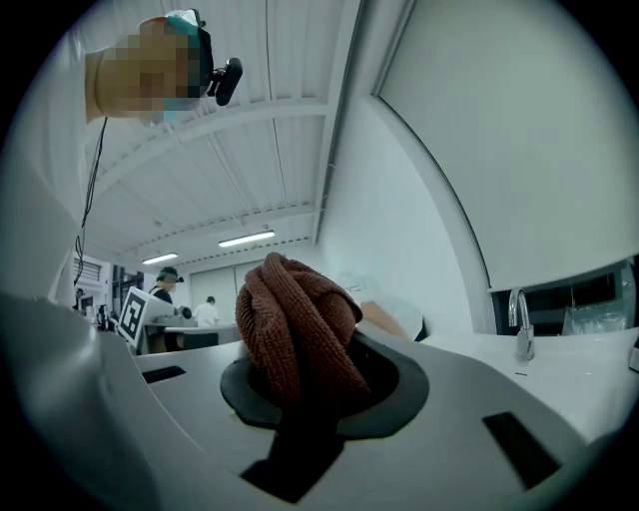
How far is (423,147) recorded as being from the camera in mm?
691

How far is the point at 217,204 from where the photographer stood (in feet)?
6.96

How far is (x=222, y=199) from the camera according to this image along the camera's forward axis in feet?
6.79

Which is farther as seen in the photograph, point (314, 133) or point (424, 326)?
point (314, 133)

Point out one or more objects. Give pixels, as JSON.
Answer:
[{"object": "bunched brown cloth", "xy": [299, 328]}, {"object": "faucet", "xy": [524, 343]}]

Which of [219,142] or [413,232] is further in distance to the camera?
[219,142]

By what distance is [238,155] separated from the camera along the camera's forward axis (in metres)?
1.47

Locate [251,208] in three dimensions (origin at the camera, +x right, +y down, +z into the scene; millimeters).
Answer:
(-1310, -832, 2493)

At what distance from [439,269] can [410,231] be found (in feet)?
0.89

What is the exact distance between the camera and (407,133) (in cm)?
74.2

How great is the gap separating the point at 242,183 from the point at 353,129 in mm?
1655

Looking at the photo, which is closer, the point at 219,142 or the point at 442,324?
the point at 442,324

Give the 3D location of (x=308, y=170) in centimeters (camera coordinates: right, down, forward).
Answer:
(-23.6, -121.9, 201.4)

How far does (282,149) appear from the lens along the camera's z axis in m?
1.59

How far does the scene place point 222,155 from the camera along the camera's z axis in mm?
1393

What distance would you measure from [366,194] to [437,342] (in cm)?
113.4

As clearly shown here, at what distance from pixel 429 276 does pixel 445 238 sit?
218mm

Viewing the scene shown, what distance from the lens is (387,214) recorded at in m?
0.97
